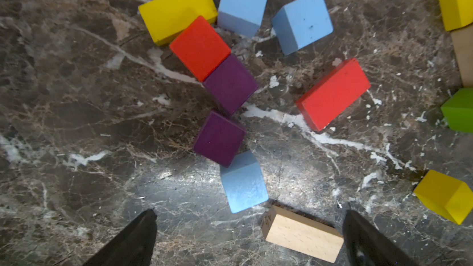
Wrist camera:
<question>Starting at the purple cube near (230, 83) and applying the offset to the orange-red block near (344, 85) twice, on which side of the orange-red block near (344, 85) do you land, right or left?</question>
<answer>right</answer>
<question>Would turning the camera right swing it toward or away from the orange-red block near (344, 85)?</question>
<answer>toward</answer>
